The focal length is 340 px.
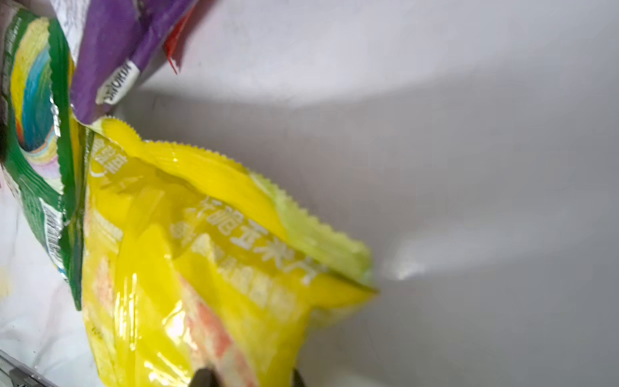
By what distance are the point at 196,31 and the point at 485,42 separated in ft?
0.259

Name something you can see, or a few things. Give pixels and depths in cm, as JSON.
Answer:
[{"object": "yellow packet", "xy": [191, 264], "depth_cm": 8.0}]

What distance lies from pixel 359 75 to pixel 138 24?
0.198 feet

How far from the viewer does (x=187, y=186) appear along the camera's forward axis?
3.63 inches

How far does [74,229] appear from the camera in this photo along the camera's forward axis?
137mm

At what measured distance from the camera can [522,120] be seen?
0.229ft

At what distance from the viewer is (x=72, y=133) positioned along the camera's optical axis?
125 millimetres

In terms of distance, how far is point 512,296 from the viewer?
0.266ft

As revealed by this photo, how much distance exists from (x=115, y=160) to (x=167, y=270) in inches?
2.02

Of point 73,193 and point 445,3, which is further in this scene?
point 73,193

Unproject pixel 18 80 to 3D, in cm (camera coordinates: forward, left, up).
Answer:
(13.2, 13.4, 4.9)

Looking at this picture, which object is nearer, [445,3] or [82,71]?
[445,3]

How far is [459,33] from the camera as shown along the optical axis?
7.0 centimetres

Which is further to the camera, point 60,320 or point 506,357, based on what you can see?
point 60,320

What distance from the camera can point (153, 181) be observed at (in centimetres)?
9.7

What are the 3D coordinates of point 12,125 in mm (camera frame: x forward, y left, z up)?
(138, 144, 31)

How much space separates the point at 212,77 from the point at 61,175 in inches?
3.29

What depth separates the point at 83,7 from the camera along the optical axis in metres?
0.082
